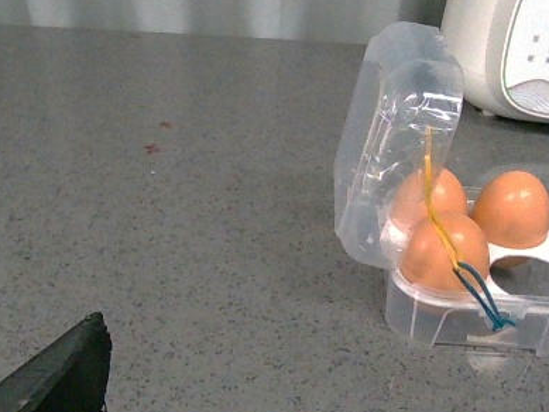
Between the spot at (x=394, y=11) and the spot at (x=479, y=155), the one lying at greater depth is the spot at (x=394, y=11).
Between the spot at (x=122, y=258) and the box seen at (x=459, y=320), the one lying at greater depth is the spot at (x=122, y=258).
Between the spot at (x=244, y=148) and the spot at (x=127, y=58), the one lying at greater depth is the spot at (x=127, y=58).
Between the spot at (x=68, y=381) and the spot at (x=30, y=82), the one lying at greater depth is the spot at (x=30, y=82).
